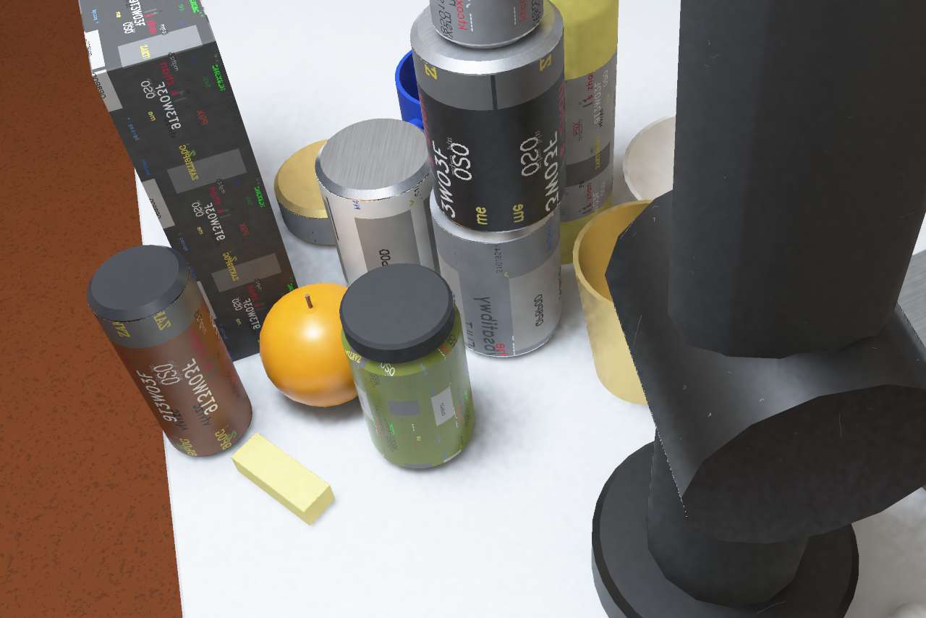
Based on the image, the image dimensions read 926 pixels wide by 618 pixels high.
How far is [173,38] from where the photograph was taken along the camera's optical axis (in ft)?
1.51

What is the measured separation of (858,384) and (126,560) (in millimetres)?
1239

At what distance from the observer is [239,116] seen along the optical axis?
491 mm

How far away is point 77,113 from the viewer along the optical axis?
2.04 m

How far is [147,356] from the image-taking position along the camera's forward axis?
0.49 m

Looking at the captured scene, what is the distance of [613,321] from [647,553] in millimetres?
119

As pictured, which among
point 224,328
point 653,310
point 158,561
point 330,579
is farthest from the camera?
point 158,561

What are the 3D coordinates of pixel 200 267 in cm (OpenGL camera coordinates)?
(-15.2, 2.4, -55.3)

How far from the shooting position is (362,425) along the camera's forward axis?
57.7cm

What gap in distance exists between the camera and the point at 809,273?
0.27 meters

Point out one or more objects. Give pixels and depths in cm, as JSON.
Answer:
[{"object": "block", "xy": [283, 478], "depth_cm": 53.8}, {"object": "can", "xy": [171, 347], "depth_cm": 49.4}]

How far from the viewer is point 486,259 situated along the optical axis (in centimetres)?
52.9

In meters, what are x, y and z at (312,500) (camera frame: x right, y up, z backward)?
(-0.083, -0.106, -0.527)

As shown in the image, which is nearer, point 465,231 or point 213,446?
point 465,231

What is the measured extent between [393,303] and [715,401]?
21.2cm

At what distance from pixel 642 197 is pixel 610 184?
0.138 ft

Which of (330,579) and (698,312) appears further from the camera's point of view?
(330,579)

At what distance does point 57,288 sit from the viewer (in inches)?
66.79
